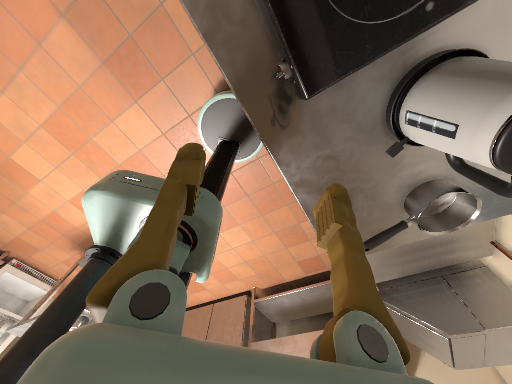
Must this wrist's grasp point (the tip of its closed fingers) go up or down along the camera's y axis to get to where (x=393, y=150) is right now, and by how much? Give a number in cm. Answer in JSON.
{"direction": "up", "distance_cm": 8.6}

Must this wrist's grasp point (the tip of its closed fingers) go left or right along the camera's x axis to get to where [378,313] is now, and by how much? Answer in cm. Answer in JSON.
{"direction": "right", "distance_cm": 3.7}

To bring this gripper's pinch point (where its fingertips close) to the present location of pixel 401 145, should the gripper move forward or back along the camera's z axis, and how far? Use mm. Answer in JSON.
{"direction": "forward", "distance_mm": 294}

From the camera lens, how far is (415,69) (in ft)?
1.220

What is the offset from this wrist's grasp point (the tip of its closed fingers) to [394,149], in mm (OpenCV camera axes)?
(302, -88, 299)

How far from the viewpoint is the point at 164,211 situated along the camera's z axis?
0.258 ft

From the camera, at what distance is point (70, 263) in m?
2.361

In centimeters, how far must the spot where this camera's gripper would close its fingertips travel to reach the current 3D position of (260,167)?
139.6

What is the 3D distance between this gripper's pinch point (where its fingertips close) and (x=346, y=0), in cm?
34.2

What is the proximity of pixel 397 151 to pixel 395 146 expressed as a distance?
0.047ft

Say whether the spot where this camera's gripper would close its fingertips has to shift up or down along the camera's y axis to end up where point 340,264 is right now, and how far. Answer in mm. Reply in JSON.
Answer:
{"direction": "down", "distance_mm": 40}

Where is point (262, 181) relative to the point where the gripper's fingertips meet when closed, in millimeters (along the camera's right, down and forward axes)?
(47, -79, 1452)

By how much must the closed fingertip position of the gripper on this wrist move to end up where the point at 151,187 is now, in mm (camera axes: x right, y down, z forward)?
(-202, -2, 233)

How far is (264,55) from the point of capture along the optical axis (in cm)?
38.5

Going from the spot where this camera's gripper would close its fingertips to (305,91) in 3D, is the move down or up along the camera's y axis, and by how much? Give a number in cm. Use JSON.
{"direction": "up", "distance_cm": 17.8}

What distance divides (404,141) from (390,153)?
0.111 ft

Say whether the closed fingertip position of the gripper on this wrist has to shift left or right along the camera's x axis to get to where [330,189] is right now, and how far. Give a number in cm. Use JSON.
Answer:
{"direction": "right", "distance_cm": 4.3}

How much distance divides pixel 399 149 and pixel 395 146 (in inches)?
0.51

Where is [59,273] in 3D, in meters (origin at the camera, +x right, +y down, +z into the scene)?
(-2.501, 1.037, 2.496)

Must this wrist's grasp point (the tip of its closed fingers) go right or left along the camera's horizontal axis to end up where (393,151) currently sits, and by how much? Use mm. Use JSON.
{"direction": "right", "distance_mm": 301}
